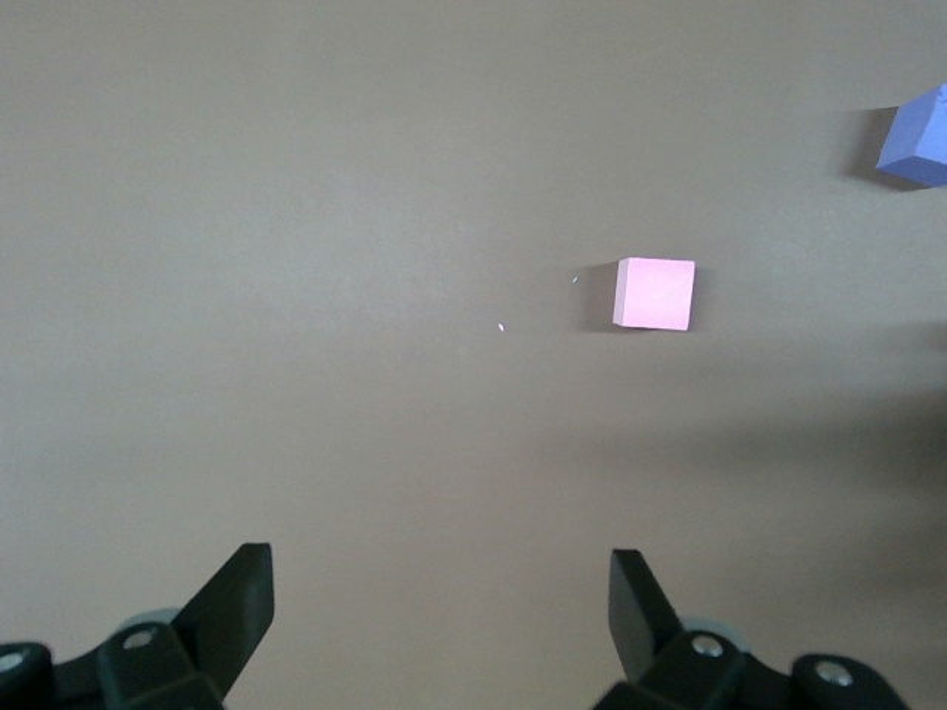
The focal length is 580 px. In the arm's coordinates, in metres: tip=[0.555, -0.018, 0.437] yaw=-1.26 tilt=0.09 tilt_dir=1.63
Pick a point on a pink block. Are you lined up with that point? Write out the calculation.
Pink block: at (656, 287)
Where the gripper would land: (507, 392)
Gap right in the image ≈ 0.141 m
Gap up in the image ≈ 0.102 m
Image right, in the arm's axes = (cos(yaw), sin(yaw)) = (cos(-1.26), sin(-1.26)) = (0.306, -0.952)
Image up, in the arm's axes = (-sin(yaw), cos(yaw)) = (0.952, 0.306)
Move = gap right * image right + gap up * image up = 0.141 * (0.306, -0.952) + 0.102 * (0.952, 0.306) = (0.140, -0.103) m
Target = tip + move = (0.555, -0.018) + (0.140, -0.103) = (0.695, -0.121) m
Distance to move = sqrt(0.140^2 + (-0.103)^2) = 0.174 m
Lined up (within 0.02 m)? 0.174 >= 0.02, so no
